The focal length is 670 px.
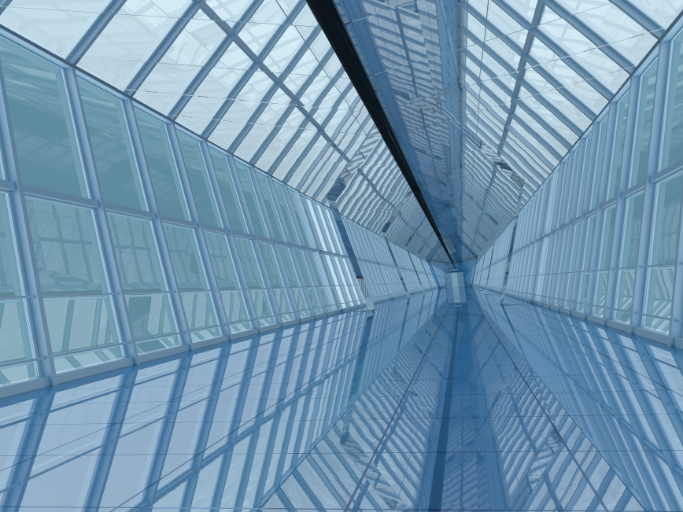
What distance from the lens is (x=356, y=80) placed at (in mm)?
9372

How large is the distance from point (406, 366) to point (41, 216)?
36.4 m

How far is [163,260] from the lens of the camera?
11.9 m

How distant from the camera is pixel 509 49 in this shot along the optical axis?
9.14 m

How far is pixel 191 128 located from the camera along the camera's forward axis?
14.8m

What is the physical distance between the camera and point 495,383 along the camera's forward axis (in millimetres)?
6404

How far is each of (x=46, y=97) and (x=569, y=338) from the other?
40.1 metres

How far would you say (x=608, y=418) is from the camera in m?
4.66

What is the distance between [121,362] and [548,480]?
7.22 meters

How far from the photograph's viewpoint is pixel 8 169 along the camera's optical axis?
26.6ft

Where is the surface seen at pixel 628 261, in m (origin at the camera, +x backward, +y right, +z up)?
(-22.31, 9.07, -0.08)

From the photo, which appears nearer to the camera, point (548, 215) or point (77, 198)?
point (77, 198)

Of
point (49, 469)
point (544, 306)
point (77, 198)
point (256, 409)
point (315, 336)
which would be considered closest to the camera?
point (49, 469)

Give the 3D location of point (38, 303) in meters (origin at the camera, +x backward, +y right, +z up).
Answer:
(-7.90, -3.43, -0.52)

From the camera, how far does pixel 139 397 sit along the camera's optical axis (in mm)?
6610

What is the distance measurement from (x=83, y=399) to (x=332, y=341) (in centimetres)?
586

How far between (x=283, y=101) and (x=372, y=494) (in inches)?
328

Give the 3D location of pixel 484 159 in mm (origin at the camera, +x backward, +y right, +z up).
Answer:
(-18029, 3840, 2552)

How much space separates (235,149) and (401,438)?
13.6m

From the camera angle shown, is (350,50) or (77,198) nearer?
(350,50)

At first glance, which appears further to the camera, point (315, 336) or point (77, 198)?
point (315, 336)

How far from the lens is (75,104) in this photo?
33.4ft

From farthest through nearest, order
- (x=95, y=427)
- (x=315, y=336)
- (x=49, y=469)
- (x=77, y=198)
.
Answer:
(x=315, y=336) → (x=77, y=198) → (x=95, y=427) → (x=49, y=469)
